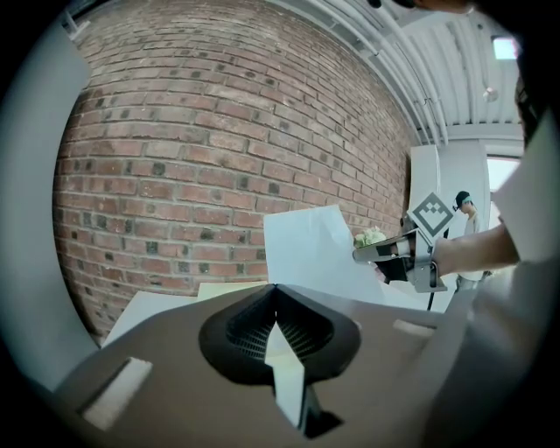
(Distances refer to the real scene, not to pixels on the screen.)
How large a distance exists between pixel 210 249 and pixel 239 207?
0.165 meters

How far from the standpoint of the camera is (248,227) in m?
0.433

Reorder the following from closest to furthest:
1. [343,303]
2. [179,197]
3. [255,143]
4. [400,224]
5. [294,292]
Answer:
1. [343,303]
2. [294,292]
3. [179,197]
4. [255,143]
5. [400,224]

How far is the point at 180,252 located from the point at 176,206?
5.70 inches

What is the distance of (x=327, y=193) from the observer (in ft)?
1.800

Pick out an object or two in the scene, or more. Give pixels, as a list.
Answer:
- raised sheet [306, 249]

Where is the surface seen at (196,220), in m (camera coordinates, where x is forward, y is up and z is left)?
(0.362, 0.007, 0.244)

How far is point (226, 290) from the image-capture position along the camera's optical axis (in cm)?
40.3

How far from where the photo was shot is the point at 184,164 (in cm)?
32.0

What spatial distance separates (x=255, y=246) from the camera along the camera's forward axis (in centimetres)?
45.3

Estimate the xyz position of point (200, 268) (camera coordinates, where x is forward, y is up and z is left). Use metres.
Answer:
(0.387, -0.152, 0.252)

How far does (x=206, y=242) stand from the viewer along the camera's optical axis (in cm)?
38.5

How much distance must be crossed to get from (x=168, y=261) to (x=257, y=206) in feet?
1.133

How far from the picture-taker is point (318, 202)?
21.08 inches

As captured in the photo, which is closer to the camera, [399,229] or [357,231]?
[357,231]

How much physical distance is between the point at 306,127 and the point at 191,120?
41.7cm

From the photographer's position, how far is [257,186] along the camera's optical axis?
42.2cm
